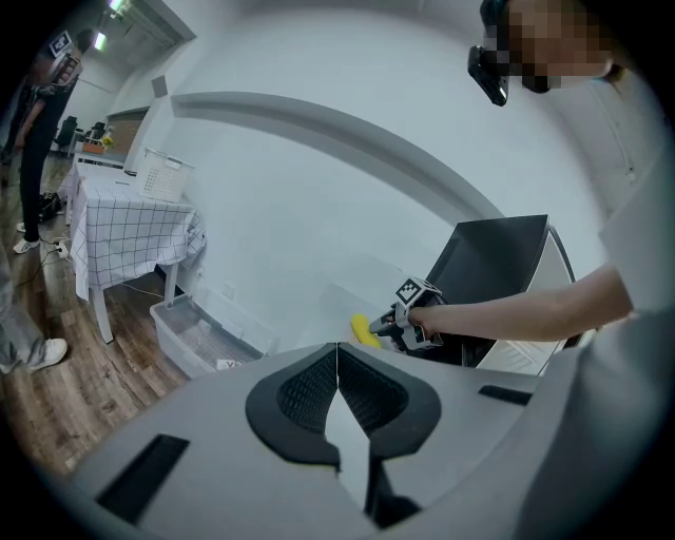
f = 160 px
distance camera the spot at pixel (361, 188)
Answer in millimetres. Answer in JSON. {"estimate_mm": 725}
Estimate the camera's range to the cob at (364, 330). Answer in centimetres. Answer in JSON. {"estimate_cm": 43.6}
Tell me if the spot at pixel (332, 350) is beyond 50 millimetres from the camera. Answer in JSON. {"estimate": true}
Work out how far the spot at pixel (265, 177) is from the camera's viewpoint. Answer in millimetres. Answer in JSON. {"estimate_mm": 756}
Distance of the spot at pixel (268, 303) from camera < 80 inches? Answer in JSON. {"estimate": true}
